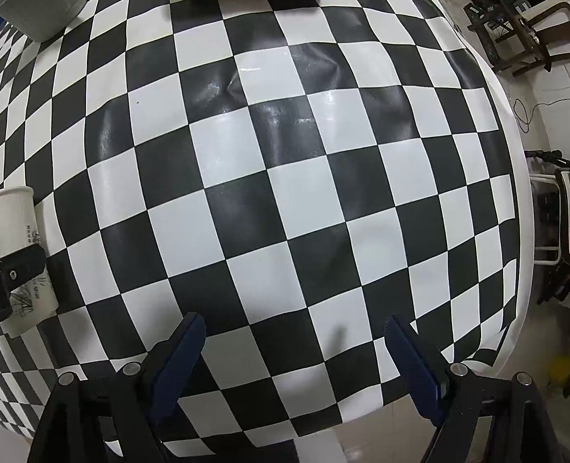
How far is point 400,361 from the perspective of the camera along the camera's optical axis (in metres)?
0.086

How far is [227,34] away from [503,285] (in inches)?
12.31

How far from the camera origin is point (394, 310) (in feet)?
0.517

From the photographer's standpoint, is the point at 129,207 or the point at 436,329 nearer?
the point at 129,207

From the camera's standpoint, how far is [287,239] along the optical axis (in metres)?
0.147

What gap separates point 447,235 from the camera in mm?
161

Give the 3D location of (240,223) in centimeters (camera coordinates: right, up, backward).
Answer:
(-2.5, 0.5, -14.3)

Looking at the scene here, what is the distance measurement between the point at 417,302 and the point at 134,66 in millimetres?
263

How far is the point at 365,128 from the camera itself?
150mm

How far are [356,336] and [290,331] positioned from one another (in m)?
0.045

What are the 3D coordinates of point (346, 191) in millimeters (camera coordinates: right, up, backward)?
(37, 25, -150)

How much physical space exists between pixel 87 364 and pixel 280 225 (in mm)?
180

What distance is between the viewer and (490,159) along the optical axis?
0.166 metres

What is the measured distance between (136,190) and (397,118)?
0.176 m

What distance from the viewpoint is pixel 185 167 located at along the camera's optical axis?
138 mm

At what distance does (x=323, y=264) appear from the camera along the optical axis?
0.493 feet

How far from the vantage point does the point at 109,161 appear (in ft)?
0.429

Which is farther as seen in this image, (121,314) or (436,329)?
(436,329)

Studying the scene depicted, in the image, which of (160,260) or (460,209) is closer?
(160,260)

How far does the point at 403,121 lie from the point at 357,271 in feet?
0.356

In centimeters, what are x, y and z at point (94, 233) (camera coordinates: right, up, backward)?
(-12.2, 0.1, -13.1)
